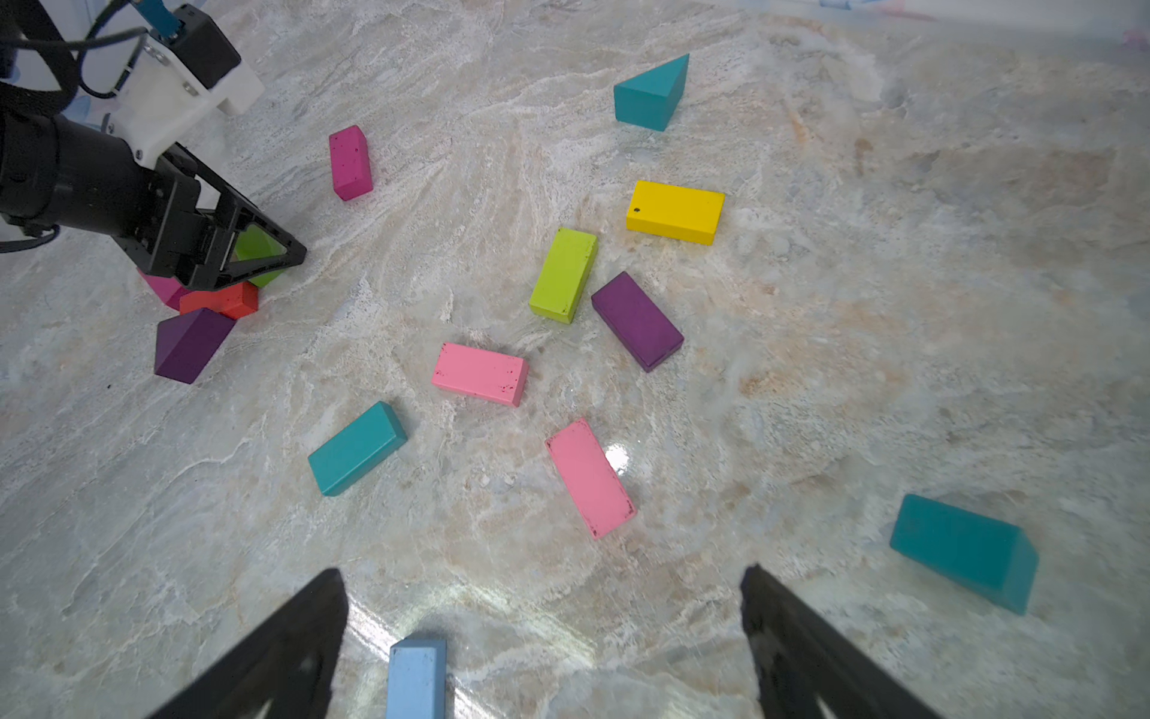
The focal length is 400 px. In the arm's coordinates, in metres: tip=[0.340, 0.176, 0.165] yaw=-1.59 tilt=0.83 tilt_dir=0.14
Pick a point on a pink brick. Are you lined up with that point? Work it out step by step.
Pink brick: at (604, 505)
Spot straight below the gripper: (594, 549)
Gap right in the picture: about 0.008 m
Gap up in the picture: about 0.022 m
Picture right, in the arm's axes = (cos(yaw), sin(yaw)) = (cos(-1.59), sin(-1.59)) = (-0.019, -1.000)
Picture up, in the arm's axes = (-sin(yaw), cos(yaw)) = (1.000, -0.019)
Move = gap right * picture right + gap up * picture up = 0.008 * (-0.019, -1.000) + 0.022 * (1.000, -0.019) = (0.022, -0.008) m
New position = tip + move = (0.340, 0.176) + (0.022, -0.008) = (0.362, 0.168) m
Length of the move = sqrt(0.022^2 + (-0.008)^2) = 0.023 m
Lined up (within 0.02 m)? 0.023 >= 0.02, so no
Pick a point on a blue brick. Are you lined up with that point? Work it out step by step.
Blue brick: at (417, 672)
Spot straight below the gripper: (594, 549)
Gap right in the picture: about -0.097 m
Gap up in the picture: about -0.059 m
Picture right, in the arm's axes = (cos(yaw), sin(yaw)) = (cos(-1.59), sin(-1.59)) = (-0.019, -1.000)
Picture up, in the arm's axes = (-sin(yaw), cos(yaw)) = (1.000, -0.019)
Move = gap right * picture right + gap up * picture up = -0.097 * (-0.019, -1.000) + (-0.059) * (1.000, -0.019) = (-0.057, 0.098) m
New position = tip + move = (0.340, 0.176) + (-0.057, 0.098) = (0.283, 0.274) m
Length of the move = sqrt((-0.057)^2 + 0.098^2) = 0.113 m
Lined up (within 0.02 m)? 0.113 >= 0.02, so no
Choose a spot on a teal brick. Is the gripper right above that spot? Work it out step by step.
Teal brick: at (972, 547)
Spot straight below the gripper: (594, 549)
Gap right in the picture: about 0.180 m
Gap up in the picture: about 0.005 m
Picture right, in the arm's axes = (cos(yaw), sin(yaw)) = (cos(-1.59), sin(-1.59)) = (-0.019, -1.000)
Picture up, in the arm's axes = (-sin(yaw), cos(yaw)) = (1.000, -0.019)
Move = gap right * picture right + gap up * picture up = 0.180 * (-0.019, -1.000) + 0.005 * (1.000, -0.019) = (0.002, -0.180) m
New position = tip + move = (0.340, 0.176) + (0.002, -0.180) = (0.342, -0.004) m
Length of the move = sqrt(0.002^2 + (-0.180)^2) = 0.180 m
Lined up (within 0.02 m)? 0.180 >= 0.02, so no
